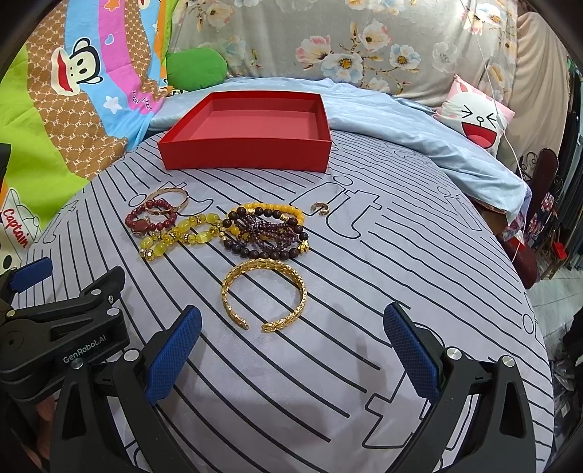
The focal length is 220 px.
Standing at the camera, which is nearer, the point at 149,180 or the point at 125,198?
the point at 125,198

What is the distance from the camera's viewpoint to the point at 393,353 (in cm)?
12.6

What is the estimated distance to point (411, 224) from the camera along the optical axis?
0.733ft

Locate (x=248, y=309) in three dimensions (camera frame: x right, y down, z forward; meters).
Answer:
(-0.030, 0.044, 0.147)

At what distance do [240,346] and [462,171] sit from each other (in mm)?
611

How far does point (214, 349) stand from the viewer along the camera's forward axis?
0.406 ft

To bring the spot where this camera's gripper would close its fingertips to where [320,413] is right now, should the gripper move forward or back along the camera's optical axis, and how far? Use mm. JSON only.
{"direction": "back", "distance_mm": 30}

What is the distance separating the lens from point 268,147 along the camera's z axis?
264 mm

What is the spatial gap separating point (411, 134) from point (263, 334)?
0.532 meters

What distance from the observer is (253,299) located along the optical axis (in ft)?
0.503

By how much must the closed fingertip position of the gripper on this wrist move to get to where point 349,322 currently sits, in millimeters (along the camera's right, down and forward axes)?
(37, 16, 15)

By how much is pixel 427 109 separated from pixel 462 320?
1.206 m

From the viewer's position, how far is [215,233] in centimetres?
19.5

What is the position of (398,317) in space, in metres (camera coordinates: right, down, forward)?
(0.051, 0.035, 0.097)

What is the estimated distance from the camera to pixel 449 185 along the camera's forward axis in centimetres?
32.2

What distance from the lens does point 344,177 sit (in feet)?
0.934

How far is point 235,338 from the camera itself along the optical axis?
131 mm

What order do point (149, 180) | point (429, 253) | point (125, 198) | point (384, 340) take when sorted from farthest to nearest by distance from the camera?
point (149, 180), point (125, 198), point (429, 253), point (384, 340)

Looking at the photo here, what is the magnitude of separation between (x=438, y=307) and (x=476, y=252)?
114mm

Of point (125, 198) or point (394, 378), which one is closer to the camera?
point (394, 378)

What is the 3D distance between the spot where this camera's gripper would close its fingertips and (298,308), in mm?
16

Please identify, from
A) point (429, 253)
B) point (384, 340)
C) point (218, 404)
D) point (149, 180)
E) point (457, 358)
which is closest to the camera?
point (457, 358)

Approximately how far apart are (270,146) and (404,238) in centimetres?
19.0

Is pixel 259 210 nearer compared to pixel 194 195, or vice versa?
pixel 259 210

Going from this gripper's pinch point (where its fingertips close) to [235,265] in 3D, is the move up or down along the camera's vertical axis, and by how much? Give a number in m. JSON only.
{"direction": "up", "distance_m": 0.020}

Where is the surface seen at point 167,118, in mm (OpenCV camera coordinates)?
(-305, -308, 424)

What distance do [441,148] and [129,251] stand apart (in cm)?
63.0
